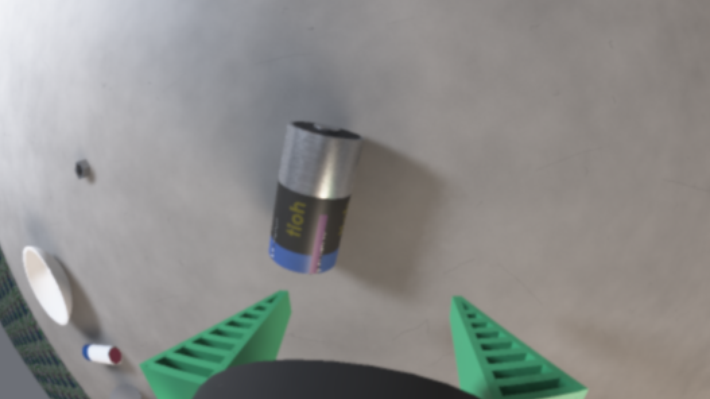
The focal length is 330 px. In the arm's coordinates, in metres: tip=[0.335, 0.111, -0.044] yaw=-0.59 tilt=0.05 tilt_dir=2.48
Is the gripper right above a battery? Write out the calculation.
Battery: at (313, 196)
Spot straight below the gripper: (380, 255)
Offset right in the picture ≈ -0.023 m
Offset up in the picture ≈ 0.040 m
Picture right, in the arm's axes = (cos(yaw), sin(yaw)) = (cos(-0.59), sin(-0.59)) = (0.831, -0.556)
Picture up, in the arm's axes = (-sin(yaw), cos(yaw)) = (0.556, 0.831)
Move = offset right × picture right + offset up × picture up = -0.023 × (0.831, -0.556) + 0.040 × (0.556, 0.831) = (0.003, 0.046) m
New position = tip + move = (0.335, 0.111) + (0.003, 0.046) = (0.338, 0.157) m
Distance to move = √(0.003² + 0.046²) = 0.046 m
Lined up (within 0.02 m)? 0.046 ≥ 0.02, so no
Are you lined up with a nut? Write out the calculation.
Nut: at (82, 169)
Spot straight below the gripper: (380, 255)
Offset right in the picture ≈ -0.214 m
Offset up in the picture ≈ 0.047 m
Picture right, in the arm's axes = (cos(yaw), sin(yaw)) = (cos(-0.59), sin(-0.59)) = (0.831, -0.556)
Picture up, in the arm's axes = (-sin(yaw), cos(yaw)) = (0.556, 0.831)
Move = offset right × picture right + offset up × picture up = -0.214 × (0.831, -0.556) + 0.047 × (0.556, 0.831) = (-0.152, 0.158) m
New position = tip + move = (0.335, 0.111) + (-0.152, 0.158) = (0.183, 0.269) m
Distance to move = √((-0.152)² + 0.158²) = 0.219 m
Lined up (within 0.02 m)? 0.219 ≥ 0.02, so no
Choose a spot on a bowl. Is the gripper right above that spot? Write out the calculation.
Bowl: at (47, 285)
Spot straight below the gripper: (380, 255)
Offset right in the picture ≈ -0.354 m
Offset up in the picture ≈ -0.073 m
Picture right, in the arm's axes = (cos(yaw), sin(yaw)) = (cos(-0.59), sin(-0.59)) = (0.831, -0.556)
Picture up, in the arm's axes = (-sin(yaw), cos(yaw)) = (0.556, 0.831)
Move = offset right × picture right + offset up × picture up = -0.354 × (0.831, -0.556) + (-0.073) × (0.556, 0.831) = (-0.335, 0.136) m
New position = tip + move = (0.335, 0.111) + (-0.335, 0.136) = (0.000, 0.247) m
Distance to move = √((-0.335)² + 0.136²) = 0.362 m
Lined up (within 0.02 m)? 0.362 ≥ 0.02, so no
